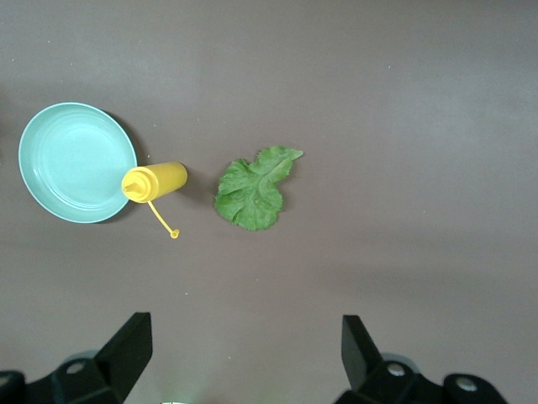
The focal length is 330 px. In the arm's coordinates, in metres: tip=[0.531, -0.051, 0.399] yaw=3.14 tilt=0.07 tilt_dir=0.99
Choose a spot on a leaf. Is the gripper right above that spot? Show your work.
Leaf: pixel (249, 198)
Spot straight below the gripper: (271, 199)
Gap right in the picture ≈ -0.037 m
Gap up in the picture ≈ 0.001 m
Picture right, in the arm's axes = (cos(yaw), sin(yaw)) = (cos(3.14), sin(3.14)) = (-1.000, 0.002)
Picture up, in the arm's axes = (-sin(yaw), cos(yaw)) = (-0.002, -1.000)
Move = gap right · picture right + gap up · picture up = -0.037 · (-1.000, 0.002) + 0.001 · (-0.002, -1.000) = (0.037, -0.001) m
Target = tip + move = (0.531, -0.051) + (0.037, -0.001) = (0.568, -0.052) m
Length of the move = √(0.037² + (-0.001)²) = 0.037 m
Lined up (within 0.02 m)? 0.037 ≥ 0.02, so no
